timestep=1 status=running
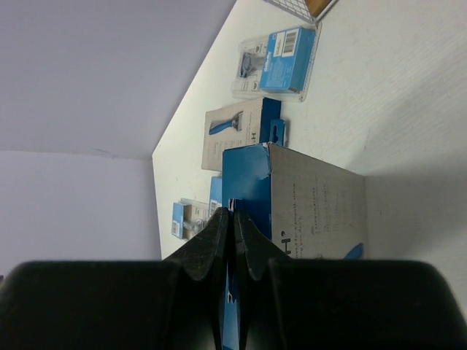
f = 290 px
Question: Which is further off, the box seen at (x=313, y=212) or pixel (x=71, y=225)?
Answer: Pixel (x=71, y=225)

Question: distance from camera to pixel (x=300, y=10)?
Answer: 39 cm

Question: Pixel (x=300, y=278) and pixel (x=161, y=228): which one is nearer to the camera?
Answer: Pixel (x=300, y=278)

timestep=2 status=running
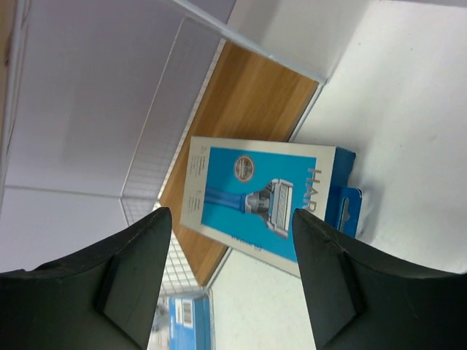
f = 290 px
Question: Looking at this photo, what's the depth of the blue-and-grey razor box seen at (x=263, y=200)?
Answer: 27 cm

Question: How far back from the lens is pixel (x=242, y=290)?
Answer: 33 cm

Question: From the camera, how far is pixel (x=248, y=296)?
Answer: 32 cm

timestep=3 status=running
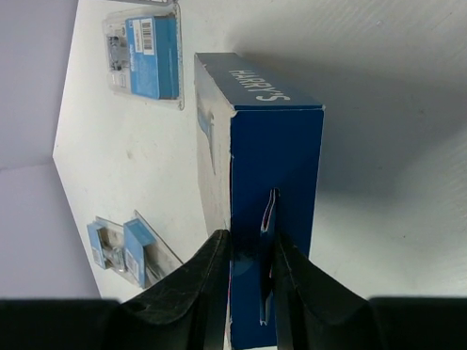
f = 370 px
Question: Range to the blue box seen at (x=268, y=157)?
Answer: 13 cm

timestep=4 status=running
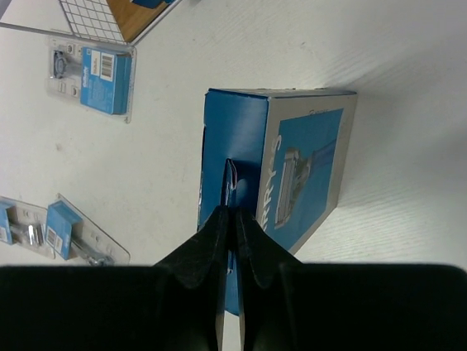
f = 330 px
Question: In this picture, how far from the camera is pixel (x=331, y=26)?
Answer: 29 cm

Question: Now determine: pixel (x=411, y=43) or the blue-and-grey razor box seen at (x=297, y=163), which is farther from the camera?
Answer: Pixel (x=411, y=43)

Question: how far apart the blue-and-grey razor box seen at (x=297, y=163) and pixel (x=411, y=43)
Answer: 17 cm

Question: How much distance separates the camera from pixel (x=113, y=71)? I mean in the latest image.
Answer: 41 cm

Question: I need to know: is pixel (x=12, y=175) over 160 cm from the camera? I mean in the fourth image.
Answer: No

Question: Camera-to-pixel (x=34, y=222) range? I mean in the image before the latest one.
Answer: 93 cm

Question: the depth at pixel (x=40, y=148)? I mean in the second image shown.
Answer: 40 cm

